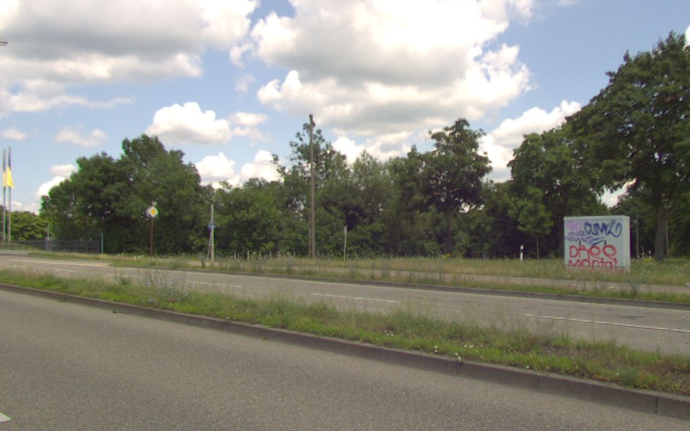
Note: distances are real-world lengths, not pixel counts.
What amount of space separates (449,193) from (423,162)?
2933 millimetres

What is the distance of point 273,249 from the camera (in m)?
47.1

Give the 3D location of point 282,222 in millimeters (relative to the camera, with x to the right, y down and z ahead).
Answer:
(-5149, 512, 50152)

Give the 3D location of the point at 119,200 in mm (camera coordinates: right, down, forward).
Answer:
(-18403, -1182, 50294)

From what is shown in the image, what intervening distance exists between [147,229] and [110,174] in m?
5.57

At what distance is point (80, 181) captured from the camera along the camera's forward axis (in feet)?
167

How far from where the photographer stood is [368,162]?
49253mm

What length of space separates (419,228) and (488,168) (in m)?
9.80

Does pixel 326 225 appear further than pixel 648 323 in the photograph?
Yes

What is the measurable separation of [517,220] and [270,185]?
82.4 feet

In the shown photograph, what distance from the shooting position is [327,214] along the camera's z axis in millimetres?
45991

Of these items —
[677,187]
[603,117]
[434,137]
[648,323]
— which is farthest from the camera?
[434,137]

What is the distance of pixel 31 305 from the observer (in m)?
12.8

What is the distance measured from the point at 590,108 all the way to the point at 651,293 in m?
28.3

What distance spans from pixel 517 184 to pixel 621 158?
23.5 meters

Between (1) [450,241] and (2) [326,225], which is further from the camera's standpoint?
(1) [450,241]

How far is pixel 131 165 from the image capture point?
162 ft

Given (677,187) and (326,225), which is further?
(326,225)

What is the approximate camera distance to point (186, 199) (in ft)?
155

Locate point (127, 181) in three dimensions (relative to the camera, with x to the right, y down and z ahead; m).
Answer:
(-18.58, -2.88, 52.71)

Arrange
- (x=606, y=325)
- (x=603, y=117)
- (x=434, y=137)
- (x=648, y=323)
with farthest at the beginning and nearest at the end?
(x=434, y=137), (x=603, y=117), (x=648, y=323), (x=606, y=325)

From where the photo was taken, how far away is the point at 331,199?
46.8 meters

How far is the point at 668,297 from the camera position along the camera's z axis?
13.0m
